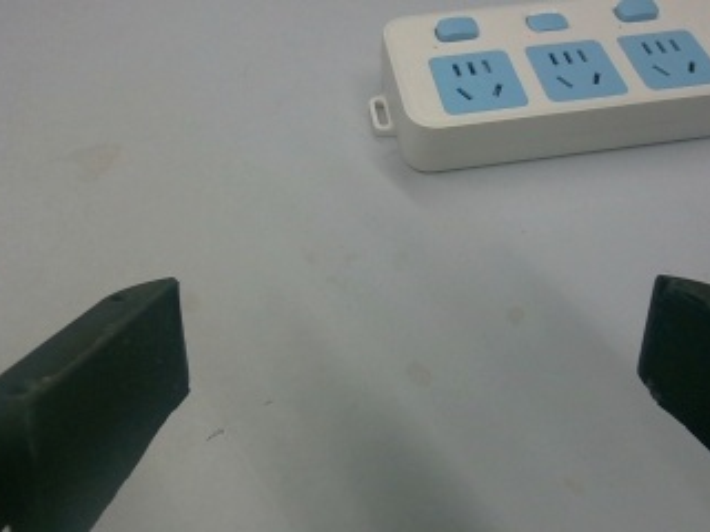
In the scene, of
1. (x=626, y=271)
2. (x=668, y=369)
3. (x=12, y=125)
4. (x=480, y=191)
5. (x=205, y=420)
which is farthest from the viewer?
(x=12, y=125)

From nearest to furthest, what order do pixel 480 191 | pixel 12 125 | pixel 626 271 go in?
pixel 626 271, pixel 480 191, pixel 12 125

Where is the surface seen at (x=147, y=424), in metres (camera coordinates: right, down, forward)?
(-0.034, 0.026, 0.080)

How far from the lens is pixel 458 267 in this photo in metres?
0.186

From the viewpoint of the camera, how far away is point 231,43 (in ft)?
0.833

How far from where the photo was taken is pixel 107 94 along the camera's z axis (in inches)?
9.36

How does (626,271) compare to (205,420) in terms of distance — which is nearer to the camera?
(205,420)

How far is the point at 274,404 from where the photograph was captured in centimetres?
16.3

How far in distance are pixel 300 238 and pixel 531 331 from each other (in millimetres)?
95

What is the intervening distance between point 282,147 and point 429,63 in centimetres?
7.3

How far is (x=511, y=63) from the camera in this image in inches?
7.80

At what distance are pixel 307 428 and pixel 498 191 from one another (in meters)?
0.122

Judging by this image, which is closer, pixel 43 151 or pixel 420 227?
pixel 420 227

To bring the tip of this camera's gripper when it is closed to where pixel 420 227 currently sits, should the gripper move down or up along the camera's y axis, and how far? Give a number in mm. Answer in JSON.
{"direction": "up", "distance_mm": 22}

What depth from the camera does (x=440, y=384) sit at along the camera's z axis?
0.540 feet

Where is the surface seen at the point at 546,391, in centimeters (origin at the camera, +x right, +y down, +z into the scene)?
(6.6, 4.3, 16.2)

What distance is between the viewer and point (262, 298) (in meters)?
0.182

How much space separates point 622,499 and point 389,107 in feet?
0.568

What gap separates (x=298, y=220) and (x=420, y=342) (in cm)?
7.1

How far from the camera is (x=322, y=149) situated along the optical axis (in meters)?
0.216

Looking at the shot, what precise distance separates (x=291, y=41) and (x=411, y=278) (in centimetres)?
15.1

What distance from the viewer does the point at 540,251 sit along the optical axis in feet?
0.617

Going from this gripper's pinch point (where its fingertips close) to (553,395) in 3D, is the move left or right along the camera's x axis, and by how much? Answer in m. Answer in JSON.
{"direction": "right", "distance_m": 0.055}

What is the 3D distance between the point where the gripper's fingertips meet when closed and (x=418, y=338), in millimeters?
64

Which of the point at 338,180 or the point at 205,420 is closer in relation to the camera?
the point at 205,420

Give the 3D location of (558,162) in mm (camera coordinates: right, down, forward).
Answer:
(89, -45, 209)

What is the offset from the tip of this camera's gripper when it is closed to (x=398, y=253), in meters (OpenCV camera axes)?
(0.005, -0.011, 0.077)
